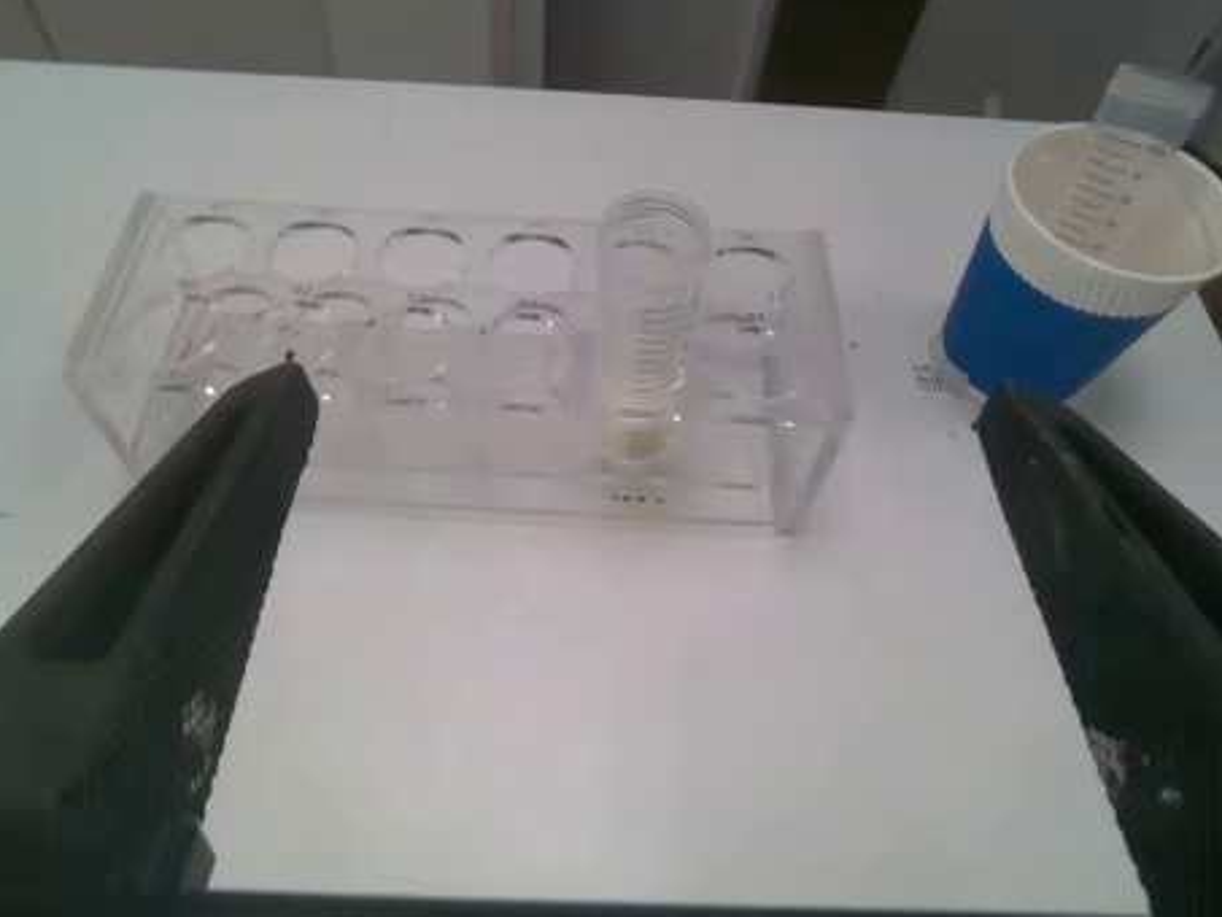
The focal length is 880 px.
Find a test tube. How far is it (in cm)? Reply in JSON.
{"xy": [654, 233], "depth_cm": 23.8}
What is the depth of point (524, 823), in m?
0.259
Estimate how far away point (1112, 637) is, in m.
0.092
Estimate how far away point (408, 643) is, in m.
0.286
